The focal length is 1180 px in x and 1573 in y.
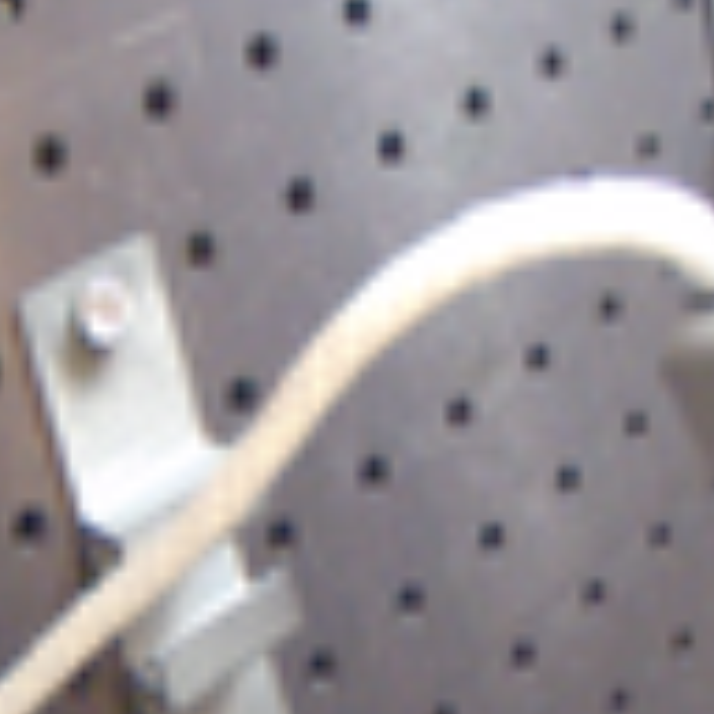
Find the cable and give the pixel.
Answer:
(396, 295)

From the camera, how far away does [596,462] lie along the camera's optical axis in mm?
293

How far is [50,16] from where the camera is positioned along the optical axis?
0.737 ft

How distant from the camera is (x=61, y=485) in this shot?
8.97 inches

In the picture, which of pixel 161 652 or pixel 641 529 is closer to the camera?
pixel 161 652

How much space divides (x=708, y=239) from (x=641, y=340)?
17.9 centimetres

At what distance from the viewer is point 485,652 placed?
0.907 feet

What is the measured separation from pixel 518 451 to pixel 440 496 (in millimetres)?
23

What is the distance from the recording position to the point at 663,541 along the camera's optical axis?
308 millimetres

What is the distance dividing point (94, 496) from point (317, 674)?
0.211 feet

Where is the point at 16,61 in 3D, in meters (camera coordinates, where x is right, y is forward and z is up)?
(-0.067, 0.222, 0.043)

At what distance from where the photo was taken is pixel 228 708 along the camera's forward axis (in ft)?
0.795

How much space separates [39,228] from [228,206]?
41 millimetres

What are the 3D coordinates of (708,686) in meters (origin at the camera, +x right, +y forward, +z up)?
(0.098, 0.314, -0.070)

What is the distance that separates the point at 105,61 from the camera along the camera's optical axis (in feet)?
0.756

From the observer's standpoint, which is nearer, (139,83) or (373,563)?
(139,83)

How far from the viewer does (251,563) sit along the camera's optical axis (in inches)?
9.73

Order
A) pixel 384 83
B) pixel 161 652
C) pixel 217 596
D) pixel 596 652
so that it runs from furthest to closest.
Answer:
pixel 596 652
pixel 384 83
pixel 217 596
pixel 161 652
